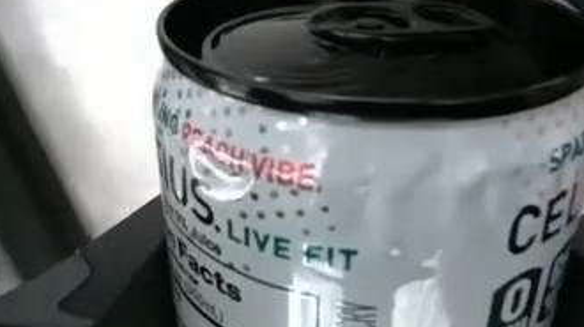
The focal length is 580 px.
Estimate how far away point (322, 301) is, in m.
0.061
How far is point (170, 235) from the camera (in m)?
0.073
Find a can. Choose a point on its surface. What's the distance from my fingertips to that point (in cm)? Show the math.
Where the fingertips would meet: pixel (330, 205), depth ≈ 11.0 cm
Can: pixel (376, 108), depth ≈ 5.5 cm
Forward = object depth - fingertip depth = 5.5 - 11.0 = -5.5 cm
Right of the fingertips ≈ -0.1 cm
Down from the fingertips ≈ -1.9 cm
Total distance = √(forward² + right² + down²) = √((-5.5)² + (-0.1)² + (-1.9)²) = 5.8 cm
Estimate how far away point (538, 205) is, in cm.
6.0
